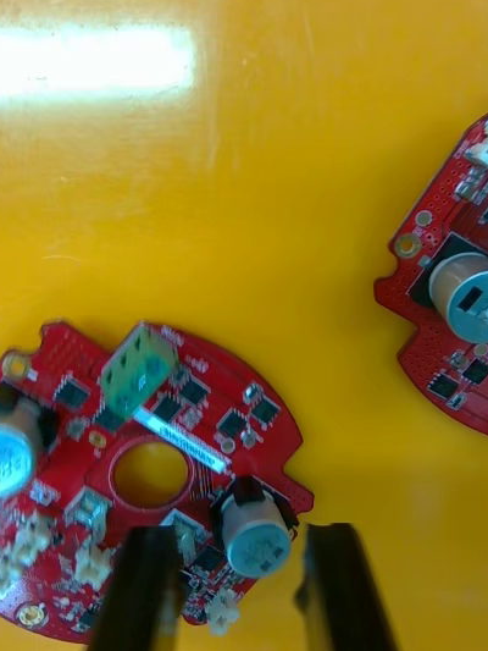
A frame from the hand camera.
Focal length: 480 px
Measured from the camera, the round red circuit board seen at <84, 473> is 122 millimetres away.
Seen from the camera, the spot at pixel <170, 81> lies at a depth of 101 millimetres.
The z-distance from the camera to the spot at pixel <334, 337> is 119 millimetres.
The z-distance from the camera to the spot at pixel <297, 29> is 99 millimetres.
The depth of the spot at pixel <287, 345> is 120 millimetres.
